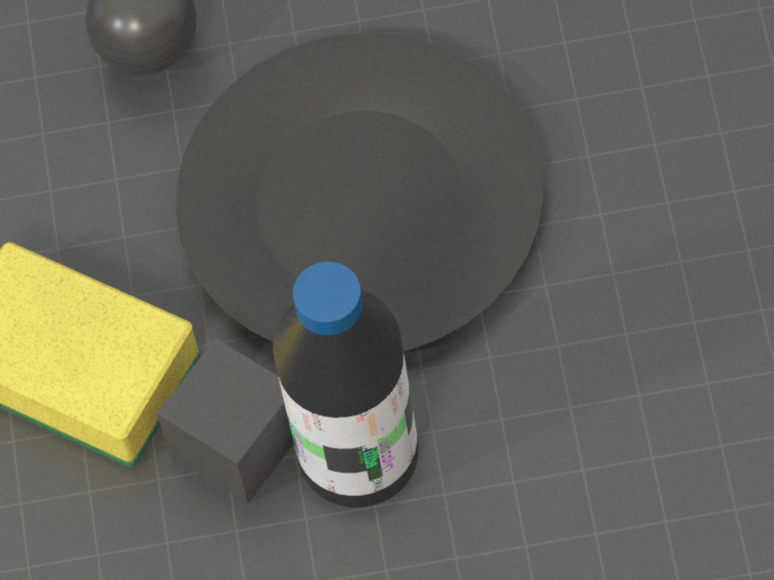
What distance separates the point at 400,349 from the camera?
162.1cm

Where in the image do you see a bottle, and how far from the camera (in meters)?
[346,389], 1.608 meters

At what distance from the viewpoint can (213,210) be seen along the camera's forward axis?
5.859 feet

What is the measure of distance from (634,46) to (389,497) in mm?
278

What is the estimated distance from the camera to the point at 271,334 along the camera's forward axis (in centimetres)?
174.9

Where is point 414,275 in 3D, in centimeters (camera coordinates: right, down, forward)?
(1.4, -0.7, 176.9)

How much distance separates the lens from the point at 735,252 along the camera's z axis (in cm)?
176.6

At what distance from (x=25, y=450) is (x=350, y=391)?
8.42 inches

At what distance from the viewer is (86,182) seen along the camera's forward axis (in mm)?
1812

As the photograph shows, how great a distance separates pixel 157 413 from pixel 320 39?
0.238m

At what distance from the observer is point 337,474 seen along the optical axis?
1.686 meters

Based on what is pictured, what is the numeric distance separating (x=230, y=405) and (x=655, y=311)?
0.219 meters

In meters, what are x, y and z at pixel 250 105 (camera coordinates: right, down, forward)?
(-0.069, -0.094, 1.811)

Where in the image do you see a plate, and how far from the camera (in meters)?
(361, 183), 1.795 meters

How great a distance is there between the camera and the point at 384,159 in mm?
1800

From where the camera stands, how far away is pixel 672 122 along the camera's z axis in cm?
180.2
